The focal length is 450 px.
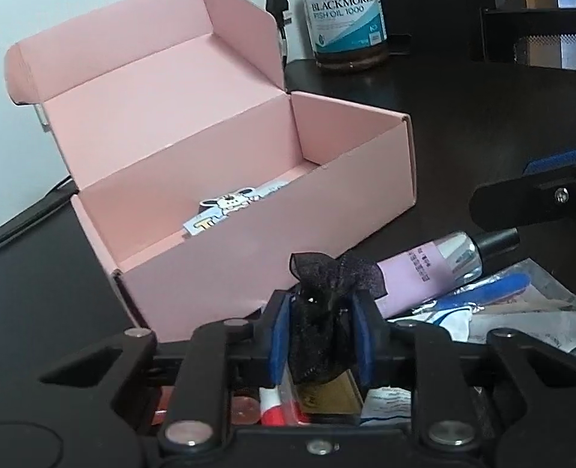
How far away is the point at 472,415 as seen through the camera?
0.06 m

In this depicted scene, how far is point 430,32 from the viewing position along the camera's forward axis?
1.769 ft

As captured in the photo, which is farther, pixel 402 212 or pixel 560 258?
pixel 402 212

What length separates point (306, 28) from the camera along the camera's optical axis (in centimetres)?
68.2

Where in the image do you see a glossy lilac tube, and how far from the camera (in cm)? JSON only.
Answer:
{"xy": [430, 263], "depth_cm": 19.8}

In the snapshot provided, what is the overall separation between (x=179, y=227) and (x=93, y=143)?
0.277 feet

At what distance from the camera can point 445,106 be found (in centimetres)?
39.0

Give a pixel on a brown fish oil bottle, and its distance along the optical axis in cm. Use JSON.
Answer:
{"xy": [346, 11], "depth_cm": 49.0}

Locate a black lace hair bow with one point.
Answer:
[328,301]

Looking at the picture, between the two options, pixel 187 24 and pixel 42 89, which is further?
pixel 187 24

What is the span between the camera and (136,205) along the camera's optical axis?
28.8cm

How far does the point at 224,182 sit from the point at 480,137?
198 mm

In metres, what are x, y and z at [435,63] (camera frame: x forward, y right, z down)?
(0.507, 0.180, -0.208)

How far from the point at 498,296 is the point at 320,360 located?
0.10 m

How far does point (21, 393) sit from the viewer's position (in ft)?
0.22

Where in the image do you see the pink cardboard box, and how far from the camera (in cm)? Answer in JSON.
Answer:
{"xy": [271, 236], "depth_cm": 21.3}

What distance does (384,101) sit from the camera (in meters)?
0.43

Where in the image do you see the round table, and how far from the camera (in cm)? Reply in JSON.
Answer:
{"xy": [530, 116], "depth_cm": 33.6}

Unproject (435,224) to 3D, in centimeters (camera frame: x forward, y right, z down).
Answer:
(25.0, 8.4, -0.4)

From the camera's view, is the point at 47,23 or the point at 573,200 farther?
the point at 47,23

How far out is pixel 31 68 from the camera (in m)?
0.30

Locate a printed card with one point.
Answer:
(235, 208)

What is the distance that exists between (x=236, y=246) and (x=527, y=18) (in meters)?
0.49
